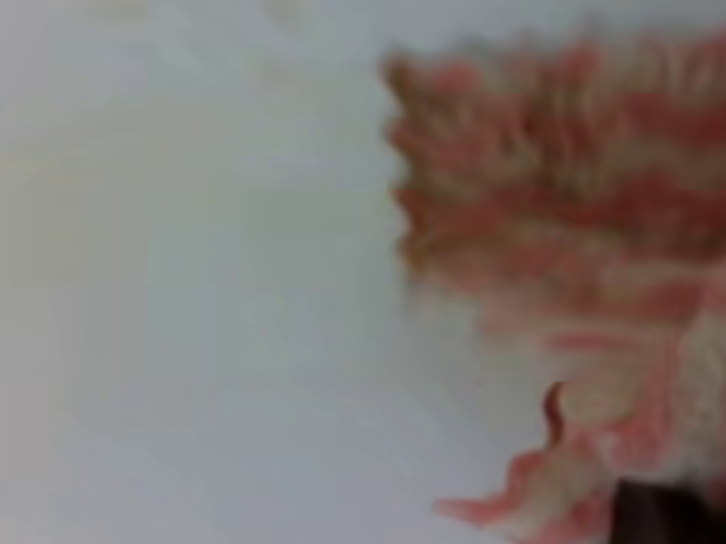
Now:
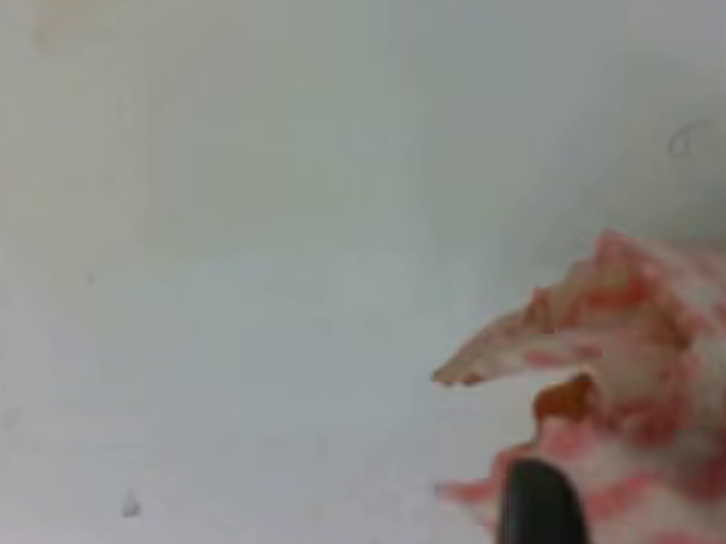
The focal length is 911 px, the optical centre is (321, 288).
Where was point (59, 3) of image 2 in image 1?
out of view
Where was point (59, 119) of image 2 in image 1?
out of view
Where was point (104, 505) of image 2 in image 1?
out of view
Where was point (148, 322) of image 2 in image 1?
out of view
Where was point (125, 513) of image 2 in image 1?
out of view
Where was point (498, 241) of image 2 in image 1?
out of view
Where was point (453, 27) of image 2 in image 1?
out of view
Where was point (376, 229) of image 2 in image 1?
out of view
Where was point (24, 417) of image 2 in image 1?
out of view
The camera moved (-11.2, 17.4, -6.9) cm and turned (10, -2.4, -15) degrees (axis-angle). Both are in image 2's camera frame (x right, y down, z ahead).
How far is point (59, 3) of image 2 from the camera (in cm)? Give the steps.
Same point in image 1: out of view, so can't triangulate
Depth by eye ≈ 34.1 cm
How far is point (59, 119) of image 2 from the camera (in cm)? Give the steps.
Same point in image 1: out of view, so can't triangulate
Depth by eye ≈ 33.4 cm
